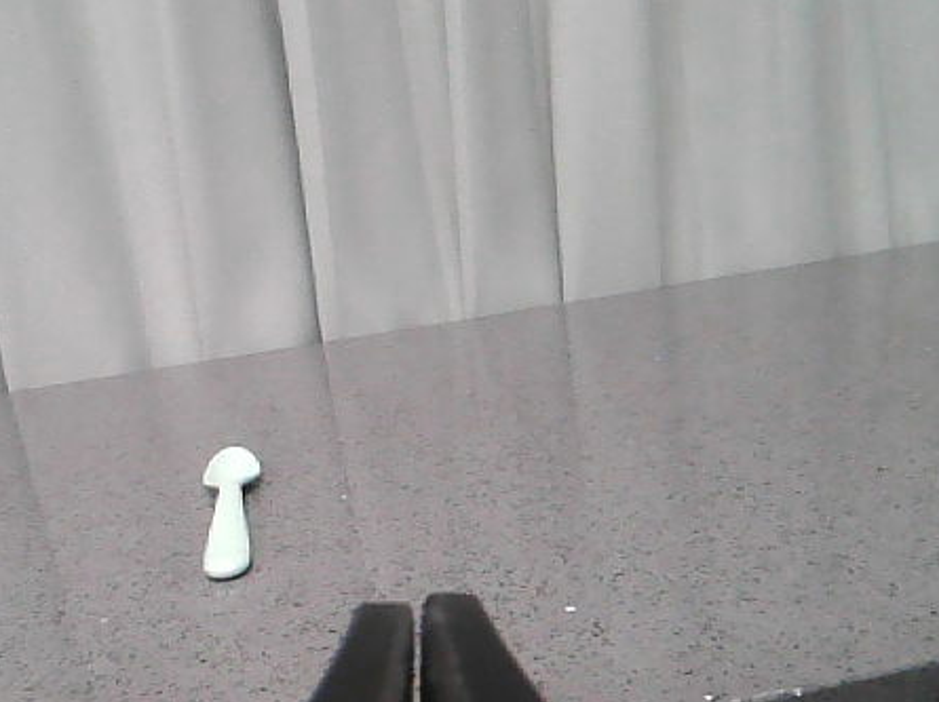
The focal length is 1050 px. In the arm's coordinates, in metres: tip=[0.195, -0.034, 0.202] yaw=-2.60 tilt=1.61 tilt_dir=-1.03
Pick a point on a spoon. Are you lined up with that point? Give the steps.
Spoon: pixel (226, 509)
Spot straight below the gripper: below the image
Gap right in the image ≈ -0.101 m
Gap up in the image ≈ 0.396 m
Image right, in the arm's axes = (cos(yaw), sin(yaw)) = (cos(-2.60), sin(-2.60)) = (-0.857, -0.516)
Image up, in the arm's axes = (-sin(yaw), cos(yaw)) = (0.516, -0.857)
Move = gap right * image right + gap up * image up = -0.101 * (-0.857, -0.516) + 0.396 * (0.516, -0.857) = (0.291, -0.287) m
New position = tip + move = (0.195, -0.034) + (0.291, -0.287) = (0.486, -0.321) m
Length of the move = sqrt(0.291^2 + (-0.287)^2) = 0.409 m
Lined up (within 0.02 m)? 0.409 >= 0.02, so no
